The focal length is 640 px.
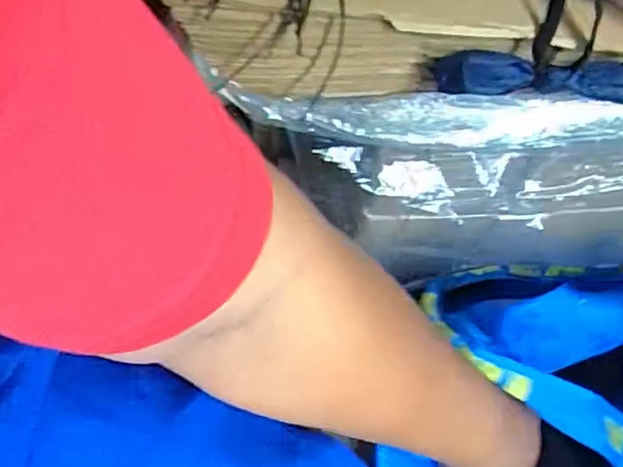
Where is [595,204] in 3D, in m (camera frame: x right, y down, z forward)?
(0.197, -0.020, 0.434)

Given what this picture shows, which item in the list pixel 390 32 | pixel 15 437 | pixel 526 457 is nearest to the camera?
pixel 15 437

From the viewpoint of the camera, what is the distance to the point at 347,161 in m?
0.346

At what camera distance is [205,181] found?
0.621 feet

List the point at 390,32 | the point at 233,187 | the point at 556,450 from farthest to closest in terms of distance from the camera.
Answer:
1. the point at 556,450
2. the point at 390,32
3. the point at 233,187

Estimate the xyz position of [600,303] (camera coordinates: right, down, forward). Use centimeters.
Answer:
(17.4, 4.2, 37.5)

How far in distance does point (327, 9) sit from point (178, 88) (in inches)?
5.95

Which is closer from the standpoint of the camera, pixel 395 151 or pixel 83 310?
pixel 83 310

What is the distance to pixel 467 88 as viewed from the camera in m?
0.324

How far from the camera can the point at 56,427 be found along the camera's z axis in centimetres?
24.9

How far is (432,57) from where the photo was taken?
32.5 cm

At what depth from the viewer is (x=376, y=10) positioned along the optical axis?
12.31 inches

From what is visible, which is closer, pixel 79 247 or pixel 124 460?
pixel 79 247

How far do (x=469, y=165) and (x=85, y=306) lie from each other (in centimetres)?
23.5

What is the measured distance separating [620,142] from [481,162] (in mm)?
74

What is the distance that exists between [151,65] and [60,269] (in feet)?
0.202

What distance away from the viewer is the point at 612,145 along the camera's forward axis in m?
0.338

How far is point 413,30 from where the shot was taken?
31.3cm

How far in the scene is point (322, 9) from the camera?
12.36 inches

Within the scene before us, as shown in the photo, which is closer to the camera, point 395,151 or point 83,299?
point 83,299

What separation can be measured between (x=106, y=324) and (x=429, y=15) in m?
0.217

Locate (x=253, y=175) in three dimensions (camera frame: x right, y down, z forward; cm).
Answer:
(-1.9, -1.9, 20.6)

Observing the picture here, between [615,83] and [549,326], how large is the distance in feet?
0.539
